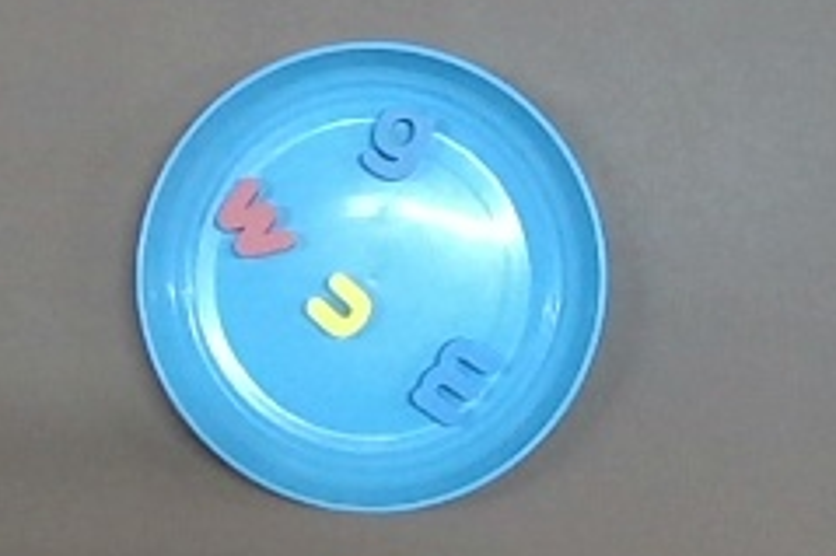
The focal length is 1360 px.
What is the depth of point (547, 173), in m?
0.575
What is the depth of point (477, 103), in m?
0.575
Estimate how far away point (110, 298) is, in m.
0.591
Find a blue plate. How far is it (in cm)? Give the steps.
Position in the image: (498, 166)
Endpoints: (134, 278), (606, 278)
Size in pixels = 606 - 134 = 472 px
Physical size ≈ 19.8 cm
Depth = focal length · physical size / size in pixels = 1360 · 19.8 / 472 = 57.1 cm
